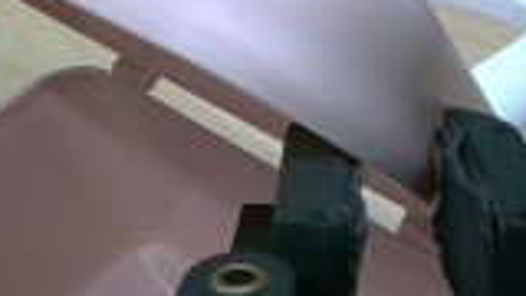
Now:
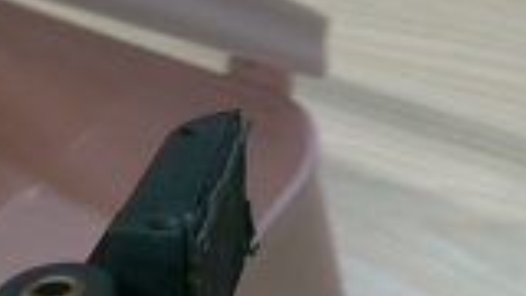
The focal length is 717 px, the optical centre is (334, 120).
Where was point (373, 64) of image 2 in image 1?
hidden
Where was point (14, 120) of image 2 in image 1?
[141, 191]
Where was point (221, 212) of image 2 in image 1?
on the gripper
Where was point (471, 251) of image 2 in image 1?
out of view
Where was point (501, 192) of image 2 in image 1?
out of view
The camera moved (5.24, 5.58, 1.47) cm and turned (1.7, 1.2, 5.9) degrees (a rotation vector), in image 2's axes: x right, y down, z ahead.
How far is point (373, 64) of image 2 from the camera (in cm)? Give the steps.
In image 1: hidden, so can't triangulate
Estimated depth ≈ 40.7 cm
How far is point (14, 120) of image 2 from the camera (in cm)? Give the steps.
In image 1: (141, 191)
Lens distortion: small
With the camera's turn undone = (141, 191) rotated by (-1.7, -1.2, -5.9) degrees = (134, 233)
Disparity in x = 134 - 14 = 120 px
Pixels from centre = 134 - 334 = -200 px
Depth = (focal length · move right - pixels from centre · move ahead) / disparity = (717 · 5.24 - (-200) · 1.47) / 120 = (3757.08 - (-294)) / 120 = 4051.08 / 120 = 33.8 cm
